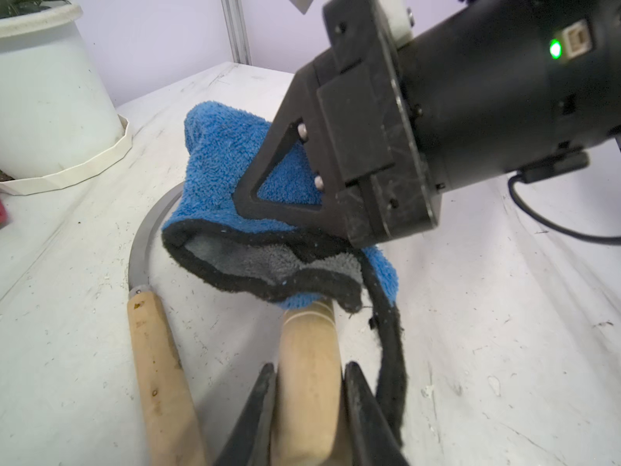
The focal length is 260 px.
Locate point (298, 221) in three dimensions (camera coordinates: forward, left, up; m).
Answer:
(0.122, 0.006, 0.005)

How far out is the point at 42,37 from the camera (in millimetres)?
237

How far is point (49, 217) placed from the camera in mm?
273

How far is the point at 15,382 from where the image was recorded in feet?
0.559

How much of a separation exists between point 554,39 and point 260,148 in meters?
0.109

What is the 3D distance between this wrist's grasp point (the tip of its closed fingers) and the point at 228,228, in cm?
7.6

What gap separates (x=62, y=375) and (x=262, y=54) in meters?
0.684

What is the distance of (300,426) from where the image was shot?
0.072 meters

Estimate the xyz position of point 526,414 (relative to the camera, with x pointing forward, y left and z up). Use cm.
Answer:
(14.7, -12.2, -9.6)

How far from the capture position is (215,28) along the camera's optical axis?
58.8 cm

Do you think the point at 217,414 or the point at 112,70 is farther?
the point at 112,70

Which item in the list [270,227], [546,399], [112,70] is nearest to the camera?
[270,227]

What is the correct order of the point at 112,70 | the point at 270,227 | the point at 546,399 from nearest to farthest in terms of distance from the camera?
the point at 270,227 < the point at 546,399 < the point at 112,70

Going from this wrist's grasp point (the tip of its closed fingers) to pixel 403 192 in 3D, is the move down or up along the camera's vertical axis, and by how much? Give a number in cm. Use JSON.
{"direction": "up", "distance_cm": 5.9}

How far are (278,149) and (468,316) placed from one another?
0.558ft

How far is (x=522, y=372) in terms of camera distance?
0.529ft

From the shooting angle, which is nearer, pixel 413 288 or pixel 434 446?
pixel 434 446

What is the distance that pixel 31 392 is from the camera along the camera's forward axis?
16.6 cm

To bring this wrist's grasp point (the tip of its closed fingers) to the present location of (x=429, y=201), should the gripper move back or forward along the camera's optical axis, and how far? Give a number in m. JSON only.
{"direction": "back", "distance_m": 0.028}

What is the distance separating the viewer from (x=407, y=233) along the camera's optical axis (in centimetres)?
7.3

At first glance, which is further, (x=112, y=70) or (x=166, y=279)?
(x=112, y=70)

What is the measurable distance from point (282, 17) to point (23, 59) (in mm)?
477

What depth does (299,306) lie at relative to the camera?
10.6 cm

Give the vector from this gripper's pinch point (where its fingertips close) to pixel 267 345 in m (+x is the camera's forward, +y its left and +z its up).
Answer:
(0.083, 0.031, -0.022)

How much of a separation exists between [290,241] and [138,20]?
57.6cm

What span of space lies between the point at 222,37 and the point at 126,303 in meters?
0.630

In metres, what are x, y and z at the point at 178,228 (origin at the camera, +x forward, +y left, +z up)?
(0.134, 0.067, 0.002)
